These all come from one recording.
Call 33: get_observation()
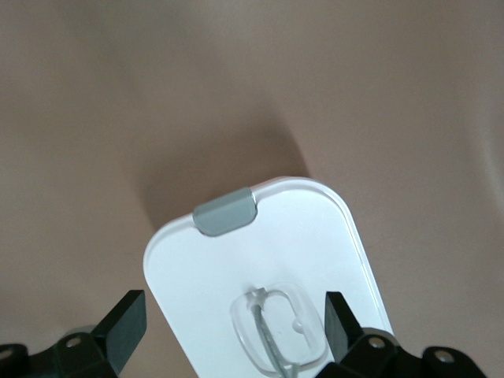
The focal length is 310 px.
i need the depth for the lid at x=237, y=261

0.327 m

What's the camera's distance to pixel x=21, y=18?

0.414 m

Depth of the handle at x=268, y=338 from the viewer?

0.348 m

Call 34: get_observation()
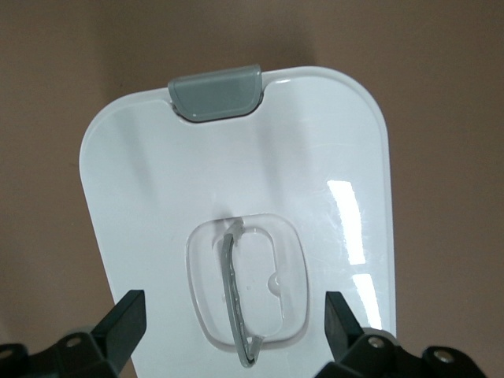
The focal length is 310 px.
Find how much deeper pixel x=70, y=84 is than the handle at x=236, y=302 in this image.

0.116 m

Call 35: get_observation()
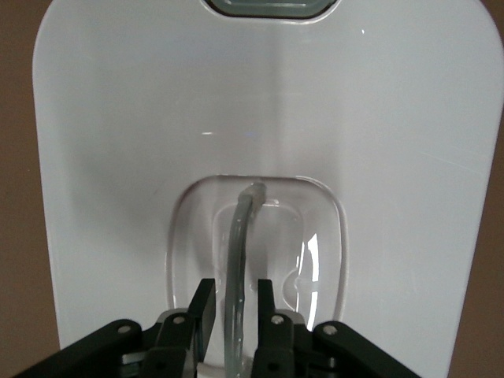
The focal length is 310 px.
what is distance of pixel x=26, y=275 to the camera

0.178 m

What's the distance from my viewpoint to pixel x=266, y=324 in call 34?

0.259 m

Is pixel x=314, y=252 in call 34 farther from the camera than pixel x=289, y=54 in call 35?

Yes

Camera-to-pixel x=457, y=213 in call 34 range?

0.384 m

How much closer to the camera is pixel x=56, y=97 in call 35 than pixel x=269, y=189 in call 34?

0.078 m

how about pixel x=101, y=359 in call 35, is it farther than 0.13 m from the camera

No

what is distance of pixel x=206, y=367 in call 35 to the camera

0.182 m

